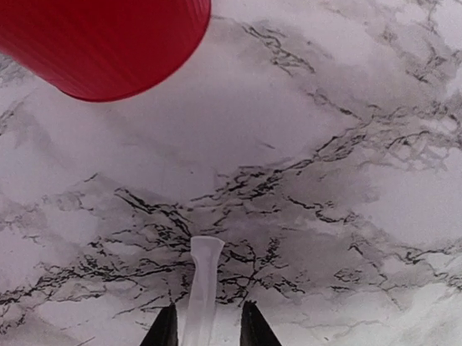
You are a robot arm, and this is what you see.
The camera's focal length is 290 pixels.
Prompt: Based on this wrist cam shot, is the red cup at x=104, y=37 left of where the TCP is now? Answer yes or no.
Response: Yes

Prompt: distance from camera to the red cup at x=104, y=37 (m)? Just the number.
Response: 0.090

Prompt: Please tell me if, in the camera image, the end effector must shift up or down to be aimed at the red cup at x=104, y=37.
Response: up

